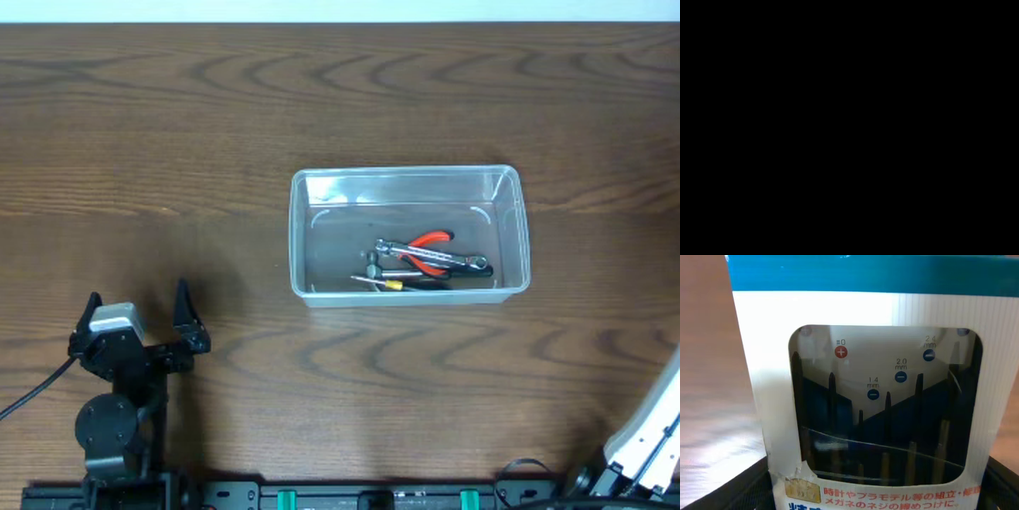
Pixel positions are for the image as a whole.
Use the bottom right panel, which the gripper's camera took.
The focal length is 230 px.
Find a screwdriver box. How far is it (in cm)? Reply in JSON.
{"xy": [888, 307], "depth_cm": 5.7}
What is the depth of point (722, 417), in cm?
19.9
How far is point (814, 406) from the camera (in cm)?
7.6
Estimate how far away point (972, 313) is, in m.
0.058
